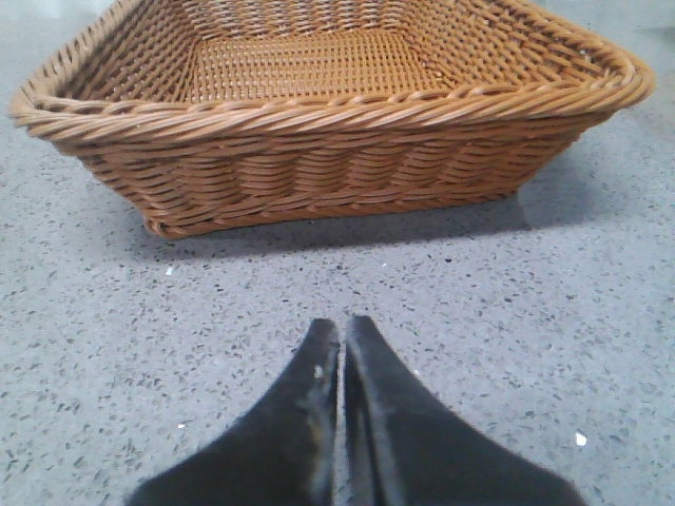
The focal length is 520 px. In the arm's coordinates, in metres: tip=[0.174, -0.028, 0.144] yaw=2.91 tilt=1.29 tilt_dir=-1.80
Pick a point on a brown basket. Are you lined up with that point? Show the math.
Brown basket: at (226, 113)
Going straight down, the gripper lands at: (333, 474)
Offset right in the picture ≈ -0.036 m
Offset up in the picture ≈ 0.088 m
Picture right, in the arm's axes = (cos(yaw), sin(yaw)) = (cos(2.91), sin(2.91)) = (-0.973, 0.230)
Picture up, in the arm's axes = (-sin(yaw), cos(yaw)) = (-0.230, -0.973)
Move = offset right × picture right + offset up × picture up = -0.036 × (-0.973, 0.230) + 0.088 × (-0.230, -0.973) = (0.015, -0.094) m
Goal = tip + move = (0.174, -0.028) + (0.015, -0.094) = (0.189, -0.122) m
Length of the move = √(0.015² + (-0.094)²) = 0.095 m
Lined up (within 0.02 m)? 0.095 ≥ 0.02, so no
